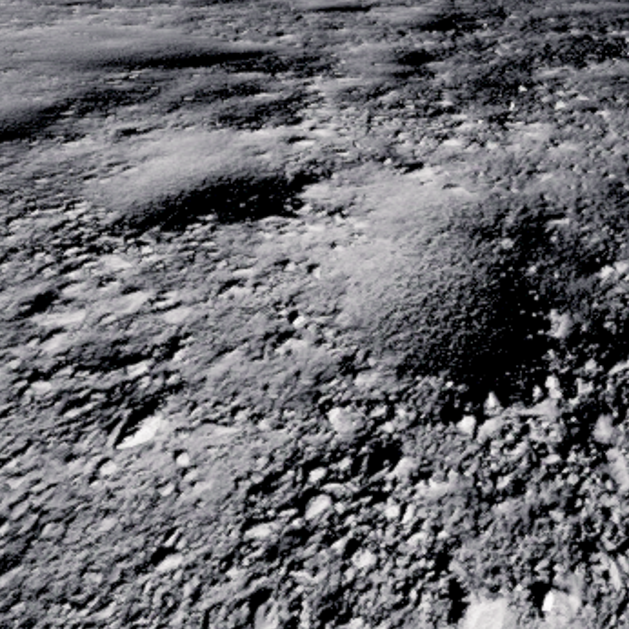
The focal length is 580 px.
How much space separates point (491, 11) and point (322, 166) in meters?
4.19

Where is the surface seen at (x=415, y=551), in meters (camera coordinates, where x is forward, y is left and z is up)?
(1.05, -0.18, -0.42)

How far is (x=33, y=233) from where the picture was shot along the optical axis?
183 cm

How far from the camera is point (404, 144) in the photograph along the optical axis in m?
2.48

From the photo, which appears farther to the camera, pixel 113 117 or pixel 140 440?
pixel 113 117

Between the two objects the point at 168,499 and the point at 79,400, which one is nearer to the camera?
the point at 168,499

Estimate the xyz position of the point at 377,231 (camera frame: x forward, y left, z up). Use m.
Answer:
(1.90, -0.21, 0.28)

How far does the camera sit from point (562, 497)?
44.6 inches

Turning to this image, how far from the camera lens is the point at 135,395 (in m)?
1.32

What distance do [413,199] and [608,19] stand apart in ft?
13.7

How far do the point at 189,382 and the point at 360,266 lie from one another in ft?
2.11

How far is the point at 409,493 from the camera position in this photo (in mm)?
1138

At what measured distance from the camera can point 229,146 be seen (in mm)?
2397

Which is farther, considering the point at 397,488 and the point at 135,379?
the point at 135,379

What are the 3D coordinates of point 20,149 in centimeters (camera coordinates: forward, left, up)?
(230, 113, 64)

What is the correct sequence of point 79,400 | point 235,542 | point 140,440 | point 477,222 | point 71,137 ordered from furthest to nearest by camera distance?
point 71,137
point 477,222
point 79,400
point 140,440
point 235,542

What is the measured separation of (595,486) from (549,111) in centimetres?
225

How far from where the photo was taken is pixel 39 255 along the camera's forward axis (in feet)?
5.70

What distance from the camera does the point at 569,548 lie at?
1052 millimetres

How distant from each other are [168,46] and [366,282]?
2914 mm

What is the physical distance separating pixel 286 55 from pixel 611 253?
265cm

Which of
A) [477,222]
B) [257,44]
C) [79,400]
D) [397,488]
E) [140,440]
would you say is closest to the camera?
[397,488]

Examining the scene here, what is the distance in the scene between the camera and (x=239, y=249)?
1788 millimetres
